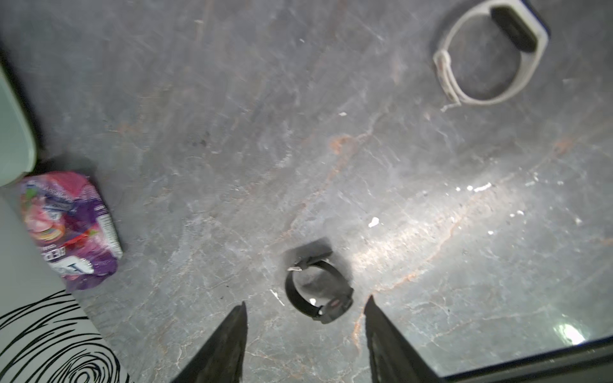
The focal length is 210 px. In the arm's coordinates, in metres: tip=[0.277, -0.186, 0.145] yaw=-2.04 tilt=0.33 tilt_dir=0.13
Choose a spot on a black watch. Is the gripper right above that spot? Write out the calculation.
Black watch: at (318, 291)
Spot straight below the gripper: (329, 217)
Offset right in the image ≈ -0.011 m
Offset up in the image ≈ -0.086 m
Image right, in the arm's axes = (cos(yaw), sin(yaw)) = (cos(-2.04), sin(-2.04)) = (-0.452, -0.892)
Image up, in the arm's axes = (-sin(yaw), cos(yaw)) = (0.892, -0.452)
Move = offset right × image right + offset up × image up = -0.011 × (-0.452, -0.892) + (-0.086) × (0.892, -0.452) = (-0.072, 0.049) m
New position = tip + move = (0.277, -0.186) + (-0.072, 0.049) = (0.205, -0.137) m
Distance to move = √((-0.072)² + 0.049²) = 0.087 m
Lined up (within 0.02 m)? 0.087 ≥ 0.02, so no
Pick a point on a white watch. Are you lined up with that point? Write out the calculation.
White watch: at (491, 53)
Spot straight below the gripper: (329, 217)
Offset right in the image ≈ 0.127 m
Offset up in the image ≈ 0.137 m
Image right, in the arm's axes = (cos(yaw), sin(yaw)) = (cos(-2.04), sin(-2.04)) = (-0.452, -0.892)
Image up, in the arm's axes = (-sin(yaw), cos(yaw)) = (0.892, -0.452)
Move = offset right × image right + offset up × image up = 0.127 × (-0.452, -0.892) + 0.137 × (0.892, -0.452) = (0.065, -0.175) m
New position = tip + move = (0.277, -0.186) + (0.065, -0.175) = (0.342, -0.361) m
Distance to move = √(0.065² + (-0.175)²) = 0.187 m
Lined up (within 0.02 m)? 0.187 ≥ 0.02, so no
